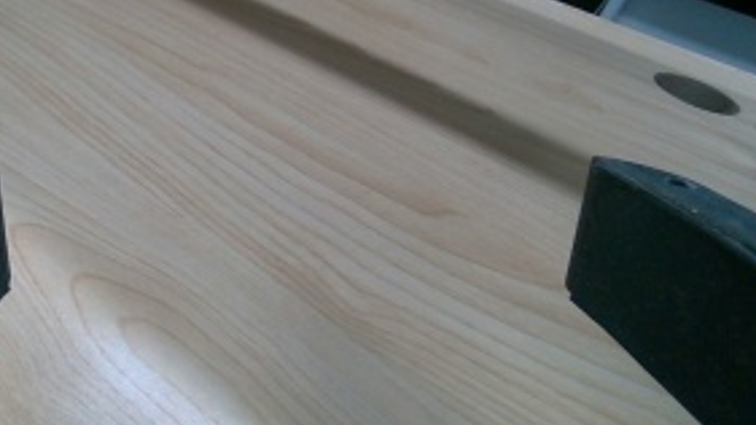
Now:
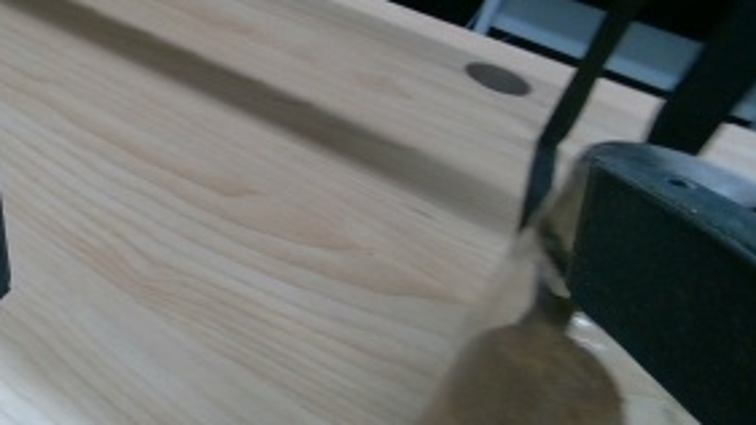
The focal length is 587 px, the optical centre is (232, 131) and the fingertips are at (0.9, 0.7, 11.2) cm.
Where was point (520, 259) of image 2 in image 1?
out of view
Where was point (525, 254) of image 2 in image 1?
out of view
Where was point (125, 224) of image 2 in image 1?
[321, 242]
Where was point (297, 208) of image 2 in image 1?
[505, 235]
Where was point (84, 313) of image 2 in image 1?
[297, 349]
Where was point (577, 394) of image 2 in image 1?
out of view
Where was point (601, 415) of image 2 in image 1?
out of view
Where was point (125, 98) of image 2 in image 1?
[293, 93]
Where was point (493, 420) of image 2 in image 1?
out of view
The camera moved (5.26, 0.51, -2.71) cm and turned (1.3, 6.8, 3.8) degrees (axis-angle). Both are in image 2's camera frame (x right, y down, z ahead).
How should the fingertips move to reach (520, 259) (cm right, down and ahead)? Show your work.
Same point in image 1: out of view, so can't triangulate
Depth ≈ 13.5 cm
Right of the camera = (x - centre x) · depth / focal length = (520 - 232) · 13.5 / 587 = 6.6 cm
Down from the camera = (y - centre y) · depth / focal length = (259 - 131) · 13.5 / 587 = 2.9 cm
Offset = (right, down, depth) - fingertips = (6.6, 2.9, 13.5) - (0.9, 0.7, 11.2) = (5.7, 2.2, 2.3) cm
Would the fingertips close on that exact spot? no
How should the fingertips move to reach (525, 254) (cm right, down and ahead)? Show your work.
Same point in image 1: out of view, so can't triangulate
Depth ≈ 13.3 cm
Right of the camera = (x - centre x) · depth / focal length = (525 - 232) · 13.3 / 587 = 6.6 cm
Down from the camera = (y - centre y) · depth / focal length = (254 - 131) · 13.3 / 587 = 2.8 cm
Offset = (right, down, depth) - fingertips = (6.6, 2.8, 13.3) - (0.9, 0.7, 11.2) = (5.7, 2.1, 2.1) cm
Would the fingertips close on that exact spot? no
